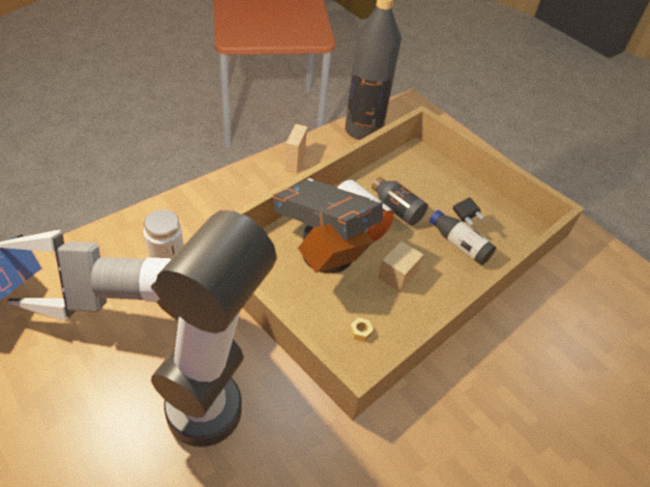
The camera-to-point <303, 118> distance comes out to 2.663 metres.
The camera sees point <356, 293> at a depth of 1.072 metres.
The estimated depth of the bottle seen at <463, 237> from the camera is 1.130 metres.
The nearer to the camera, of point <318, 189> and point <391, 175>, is point <318, 189>.
